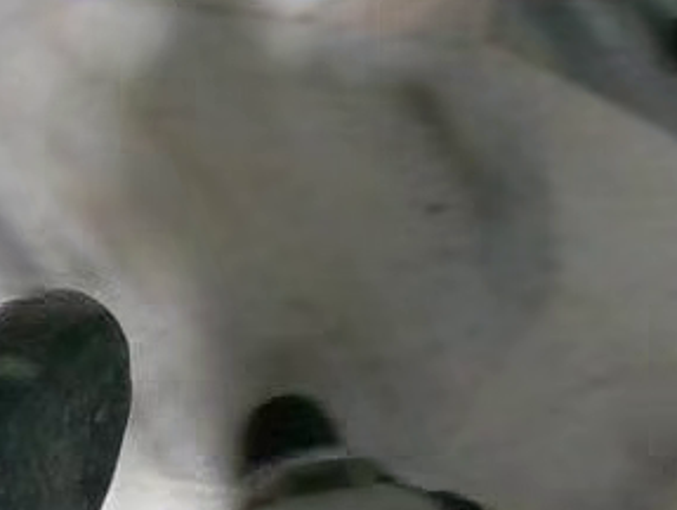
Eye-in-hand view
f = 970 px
- Quick one: depth of pixel (447, 12)?
A) 64.8 centimetres B) 16.6 centimetres C) 8.4 centimetres D) 32.8 centimetres
- A) 64.8 centimetres
- I'd like the distance from the camera to pixel (76, 15).
A) 113.3 centimetres B) 62.3 centimetres C) 206.1 centimetres
- B) 62.3 centimetres
- Pixel (156, 48) from pixel (449, 412), distance?
A) 30.8 centimetres B) 64.1 centimetres
- A) 30.8 centimetres
- Give an estimate of the distance between pixel (180, 433) and pixel (27, 72).
A) 12.8 centimetres B) 25.3 centimetres
- B) 25.3 centimetres
- What distance separates pixel (156, 48) from the camera?
A) 62.7 centimetres B) 88.1 centimetres
- A) 62.7 centimetres
